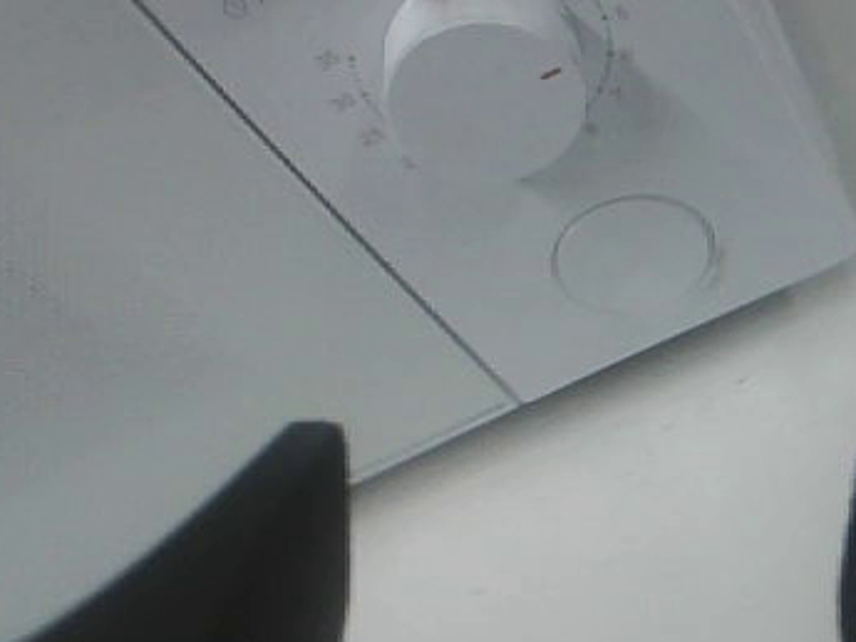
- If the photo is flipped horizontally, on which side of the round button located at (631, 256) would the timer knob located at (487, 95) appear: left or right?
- Right
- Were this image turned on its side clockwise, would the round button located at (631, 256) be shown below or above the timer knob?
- Below
